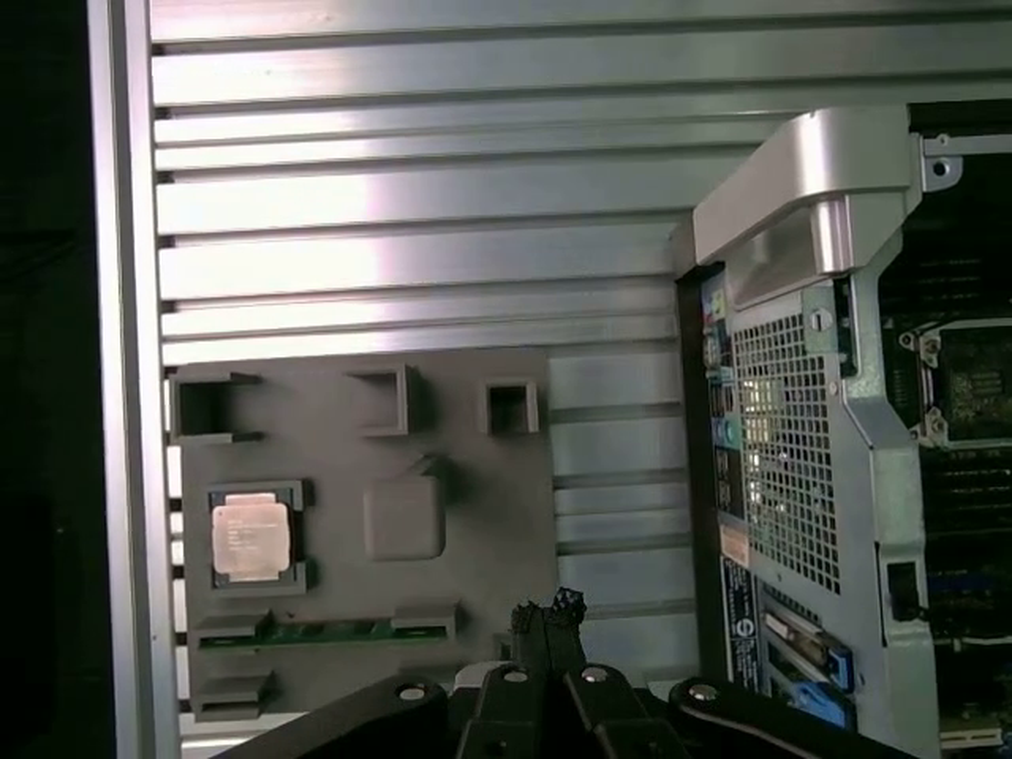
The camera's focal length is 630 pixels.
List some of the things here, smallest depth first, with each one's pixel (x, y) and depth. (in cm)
1. silver desktop computer case: [815, 318]; 22.8 cm
2. green RAM module: [272, 633]; 35.2 cm
3. CPU processor: [255, 527]; 35.3 cm

